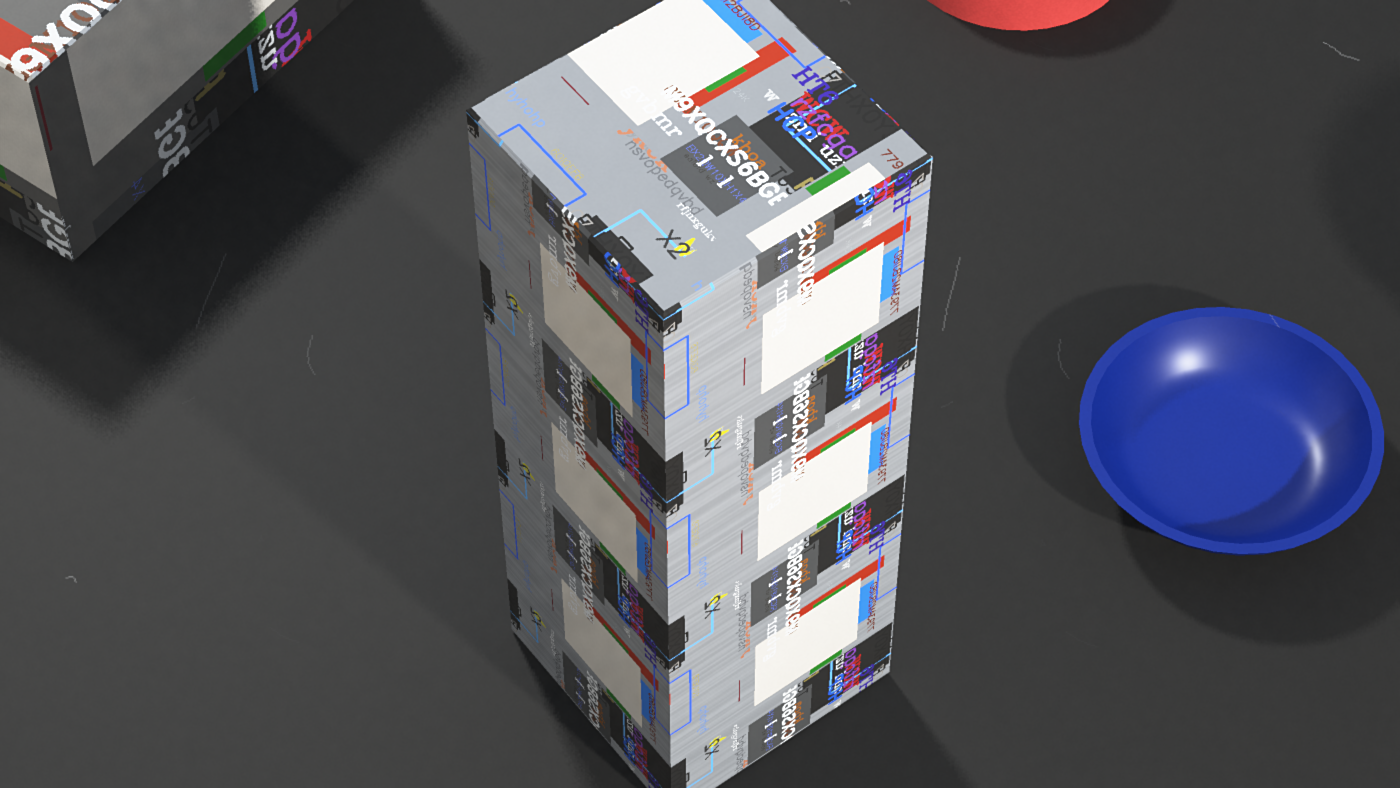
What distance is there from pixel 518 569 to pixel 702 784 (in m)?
0.067

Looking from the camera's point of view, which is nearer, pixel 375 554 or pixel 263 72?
pixel 375 554

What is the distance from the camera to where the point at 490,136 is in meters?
0.664

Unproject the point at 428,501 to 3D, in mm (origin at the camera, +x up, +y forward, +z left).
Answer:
(-27, 849, 69)

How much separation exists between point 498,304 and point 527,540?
3.36 inches

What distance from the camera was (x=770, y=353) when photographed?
0.673m

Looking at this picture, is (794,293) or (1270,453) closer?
(794,293)

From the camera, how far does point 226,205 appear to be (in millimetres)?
906

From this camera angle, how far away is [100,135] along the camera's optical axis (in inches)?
34.43

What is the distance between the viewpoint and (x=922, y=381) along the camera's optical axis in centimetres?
87.1

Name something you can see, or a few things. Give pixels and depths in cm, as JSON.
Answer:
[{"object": "box", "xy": [700, 376], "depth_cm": 66.1}]

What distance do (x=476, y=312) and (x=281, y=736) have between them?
0.136 m

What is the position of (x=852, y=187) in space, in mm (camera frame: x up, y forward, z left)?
(40, 655, -30)

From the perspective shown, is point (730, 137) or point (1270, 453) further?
point (1270, 453)

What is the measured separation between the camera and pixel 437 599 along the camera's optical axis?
831mm

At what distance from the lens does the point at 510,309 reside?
706 millimetres

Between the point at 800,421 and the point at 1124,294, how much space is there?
21.1 cm

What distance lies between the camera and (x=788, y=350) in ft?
2.220
